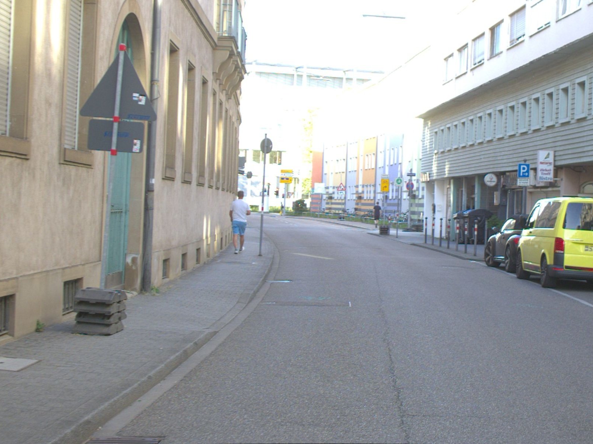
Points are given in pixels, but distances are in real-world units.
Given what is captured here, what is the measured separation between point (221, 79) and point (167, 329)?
14.6 meters

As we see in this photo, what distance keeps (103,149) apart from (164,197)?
5820mm

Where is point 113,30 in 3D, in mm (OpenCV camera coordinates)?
(-2268, -2361, 15716)

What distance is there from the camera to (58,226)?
533 inches

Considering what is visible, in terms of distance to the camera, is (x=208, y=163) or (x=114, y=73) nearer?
(x=114, y=73)

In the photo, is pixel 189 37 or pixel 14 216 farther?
pixel 189 37

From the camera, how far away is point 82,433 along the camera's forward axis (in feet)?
26.8

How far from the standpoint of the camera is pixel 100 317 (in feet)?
43.7

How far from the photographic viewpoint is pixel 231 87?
104 feet

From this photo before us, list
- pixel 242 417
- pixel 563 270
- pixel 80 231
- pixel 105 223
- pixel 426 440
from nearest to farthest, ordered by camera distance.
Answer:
1. pixel 426 440
2. pixel 242 417
3. pixel 80 231
4. pixel 105 223
5. pixel 563 270

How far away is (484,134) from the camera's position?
5479 cm

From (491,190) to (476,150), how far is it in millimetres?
2676

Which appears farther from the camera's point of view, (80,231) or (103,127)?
(80,231)

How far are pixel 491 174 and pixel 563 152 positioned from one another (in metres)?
13.7

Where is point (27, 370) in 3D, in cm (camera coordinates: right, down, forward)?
(-222, 122, 1051)

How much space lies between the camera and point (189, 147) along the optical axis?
2239 cm

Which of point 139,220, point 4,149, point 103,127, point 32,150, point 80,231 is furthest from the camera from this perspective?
point 139,220

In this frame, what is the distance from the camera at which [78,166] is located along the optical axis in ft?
46.9

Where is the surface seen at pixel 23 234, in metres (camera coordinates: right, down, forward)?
(-2.63, 0.12, 12.28)

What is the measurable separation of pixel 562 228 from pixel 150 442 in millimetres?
18729

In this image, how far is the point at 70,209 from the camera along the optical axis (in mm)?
14008

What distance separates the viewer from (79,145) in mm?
15002

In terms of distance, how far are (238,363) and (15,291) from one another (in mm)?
2213
